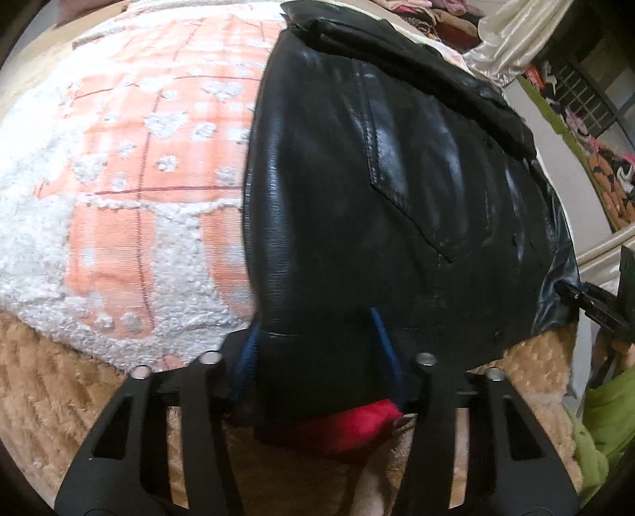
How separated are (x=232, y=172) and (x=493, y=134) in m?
0.314

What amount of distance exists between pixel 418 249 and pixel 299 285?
0.244 feet

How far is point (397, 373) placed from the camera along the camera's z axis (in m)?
0.072

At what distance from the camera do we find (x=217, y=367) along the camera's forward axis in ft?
0.222

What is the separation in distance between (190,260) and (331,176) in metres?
0.079

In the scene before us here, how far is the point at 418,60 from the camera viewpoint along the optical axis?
16.9cm

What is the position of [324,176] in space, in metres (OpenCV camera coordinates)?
(0.003, -0.038, 0.117)

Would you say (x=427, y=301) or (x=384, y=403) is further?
(x=427, y=301)

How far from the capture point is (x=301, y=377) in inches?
3.82

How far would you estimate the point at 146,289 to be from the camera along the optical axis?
0.090 m

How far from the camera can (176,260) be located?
0.097 meters

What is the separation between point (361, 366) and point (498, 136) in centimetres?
32.4

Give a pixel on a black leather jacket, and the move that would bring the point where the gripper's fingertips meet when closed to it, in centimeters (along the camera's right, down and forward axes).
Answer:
(389, 190), offset (4.0, -7.0, -0.1)

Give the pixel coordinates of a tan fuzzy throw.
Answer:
(52,381)

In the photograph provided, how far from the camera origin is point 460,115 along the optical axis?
0.204 metres

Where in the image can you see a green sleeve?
(603, 413)

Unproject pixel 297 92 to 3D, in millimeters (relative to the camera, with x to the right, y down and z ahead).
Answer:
(-12, -95, 123)

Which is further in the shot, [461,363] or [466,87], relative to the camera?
[466,87]

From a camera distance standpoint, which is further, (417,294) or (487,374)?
(417,294)

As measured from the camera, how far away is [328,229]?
113 mm
